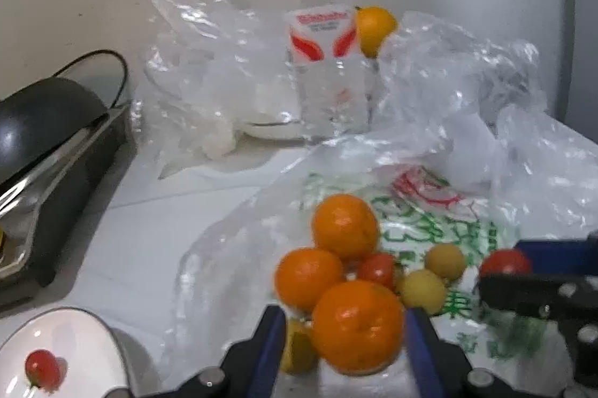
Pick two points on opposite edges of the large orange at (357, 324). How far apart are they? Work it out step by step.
Real span ≈ 4.4 cm
Opposite edges: (354, 375), (360, 280)
Span in pixels = √((360 - 354)² + (375 - 280)²) = 95 px
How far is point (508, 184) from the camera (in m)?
0.21
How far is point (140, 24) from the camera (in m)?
0.41
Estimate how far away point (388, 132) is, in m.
0.22
